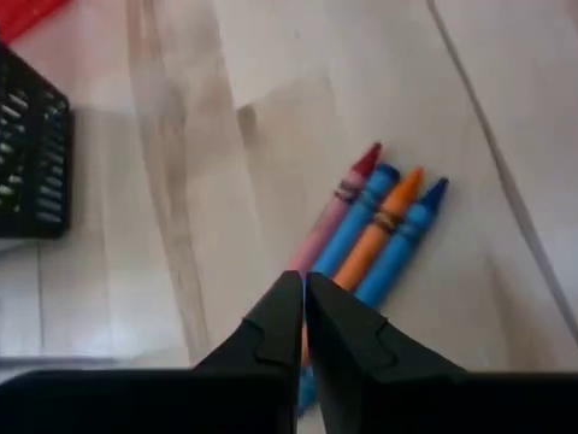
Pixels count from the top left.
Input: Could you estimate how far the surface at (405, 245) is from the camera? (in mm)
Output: Approximately 126 mm.
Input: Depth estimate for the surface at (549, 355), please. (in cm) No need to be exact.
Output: Approximately 11 cm.
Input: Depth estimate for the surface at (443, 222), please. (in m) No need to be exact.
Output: Approximately 0.13 m.
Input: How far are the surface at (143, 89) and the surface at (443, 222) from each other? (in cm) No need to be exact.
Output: Approximately 16 cm.
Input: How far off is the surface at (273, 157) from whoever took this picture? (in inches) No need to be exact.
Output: Approximately 6 in.
